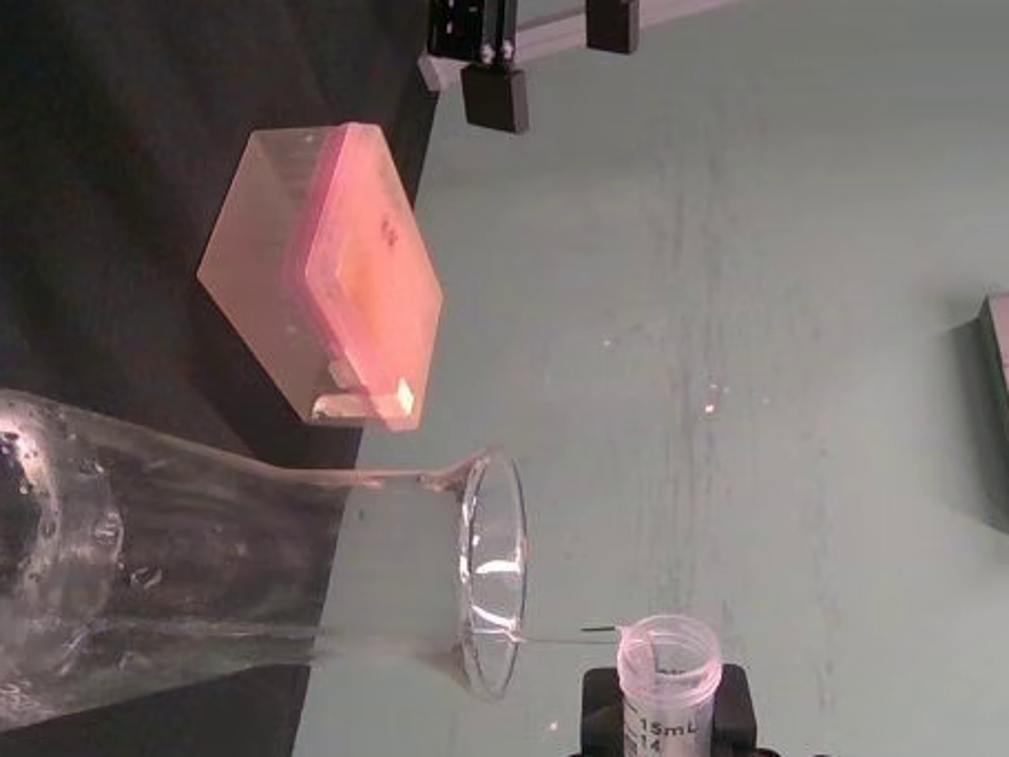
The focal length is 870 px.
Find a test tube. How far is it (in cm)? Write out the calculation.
Pixel: (662, 727)
Edges: (625, 742), (709, 742)
Apparent size = 709 - 625 = 84 px
True size ≈ 1.4 cm
Depth = focal length · true size / apparent size = 870 · 1.4 / 84 = 14.5 cm
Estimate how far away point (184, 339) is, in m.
0.321
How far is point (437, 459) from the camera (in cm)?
86.9
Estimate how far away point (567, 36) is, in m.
0.573
